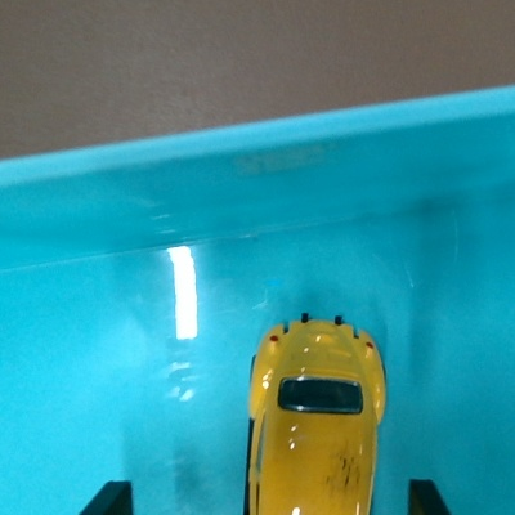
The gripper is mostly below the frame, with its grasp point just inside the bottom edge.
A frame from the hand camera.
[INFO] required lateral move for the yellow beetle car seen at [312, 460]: right
